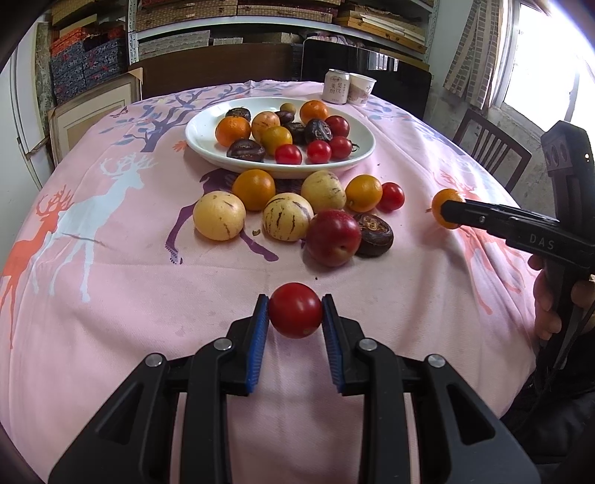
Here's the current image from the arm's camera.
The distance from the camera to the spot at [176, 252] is 16.7 centimetres.
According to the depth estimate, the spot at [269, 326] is 13.8 centimetres from the camera.
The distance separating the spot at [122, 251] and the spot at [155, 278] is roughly 4.8 centimetres.
